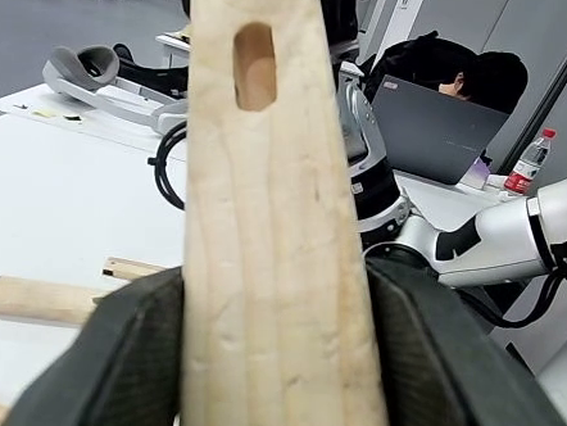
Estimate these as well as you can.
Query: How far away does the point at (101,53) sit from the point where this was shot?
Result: I'd say 89.7 centimetres.
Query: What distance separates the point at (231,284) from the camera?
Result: 7.9 centimetres from the camera.
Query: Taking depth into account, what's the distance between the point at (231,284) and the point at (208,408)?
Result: About 2.5 centimetres apart.
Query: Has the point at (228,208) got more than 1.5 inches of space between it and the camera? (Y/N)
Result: Y
